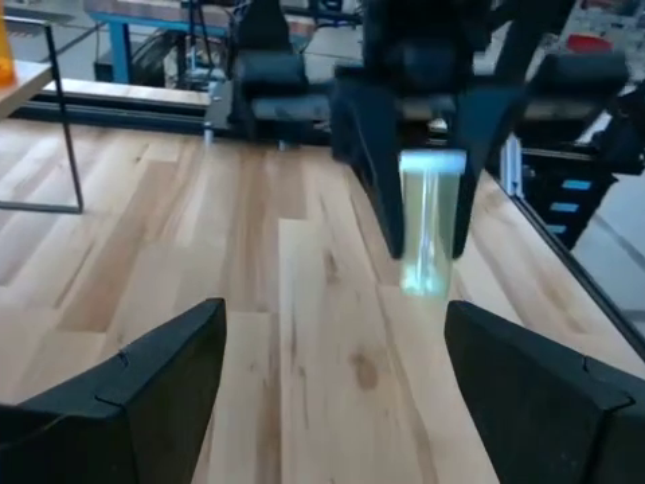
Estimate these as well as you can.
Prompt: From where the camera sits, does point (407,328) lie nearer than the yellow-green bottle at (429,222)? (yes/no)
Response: No.

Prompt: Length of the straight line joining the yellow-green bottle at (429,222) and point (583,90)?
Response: 10.6 centimetres.

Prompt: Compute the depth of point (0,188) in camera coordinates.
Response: 45.0 centimetres.

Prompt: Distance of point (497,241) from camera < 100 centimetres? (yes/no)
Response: Yes.

